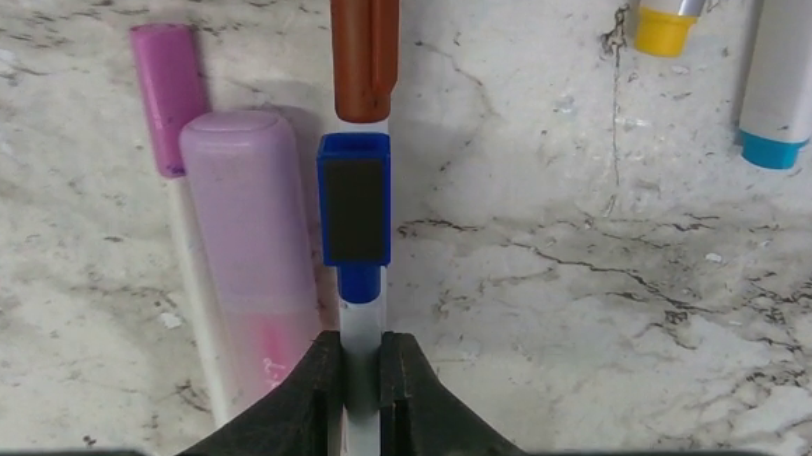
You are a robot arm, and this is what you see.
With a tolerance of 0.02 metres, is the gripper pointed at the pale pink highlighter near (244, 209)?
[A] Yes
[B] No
B
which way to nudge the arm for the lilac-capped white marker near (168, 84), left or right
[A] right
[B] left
B
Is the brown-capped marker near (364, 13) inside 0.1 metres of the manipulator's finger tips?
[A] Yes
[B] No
A
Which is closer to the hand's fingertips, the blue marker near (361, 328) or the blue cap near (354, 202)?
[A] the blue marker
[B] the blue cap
A
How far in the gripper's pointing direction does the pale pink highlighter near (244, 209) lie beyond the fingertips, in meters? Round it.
0.01 metres
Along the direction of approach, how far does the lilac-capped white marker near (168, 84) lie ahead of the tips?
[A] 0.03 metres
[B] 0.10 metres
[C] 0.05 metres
A
